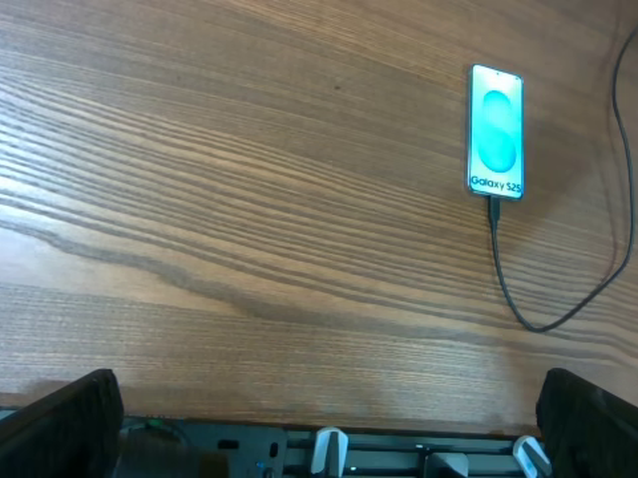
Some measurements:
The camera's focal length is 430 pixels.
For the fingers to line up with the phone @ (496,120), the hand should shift 18 cm right.
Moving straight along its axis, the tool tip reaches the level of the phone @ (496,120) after 41 cm.
